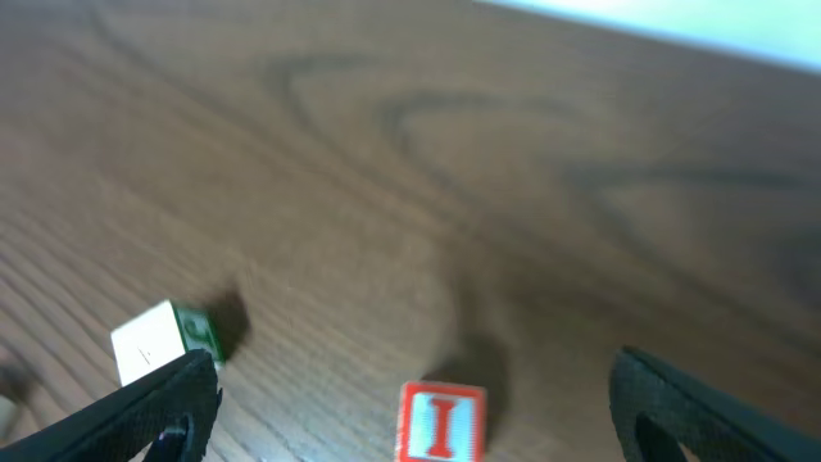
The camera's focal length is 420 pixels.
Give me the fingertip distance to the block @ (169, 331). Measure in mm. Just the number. 137
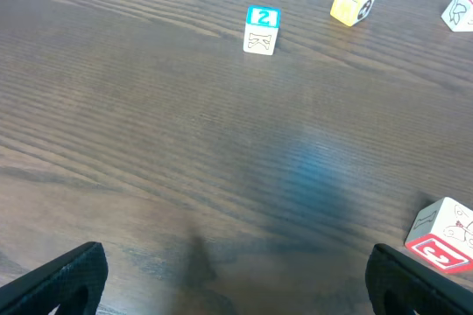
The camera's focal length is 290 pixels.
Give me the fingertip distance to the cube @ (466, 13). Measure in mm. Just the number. 373
